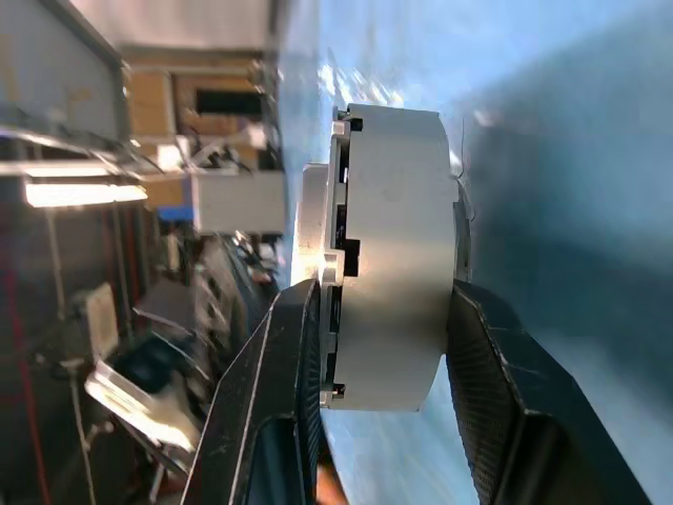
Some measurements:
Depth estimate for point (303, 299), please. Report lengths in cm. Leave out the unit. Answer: 8.1
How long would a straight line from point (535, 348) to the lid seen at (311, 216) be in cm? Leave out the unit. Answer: 5.9
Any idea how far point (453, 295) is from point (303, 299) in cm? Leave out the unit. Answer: 3.1
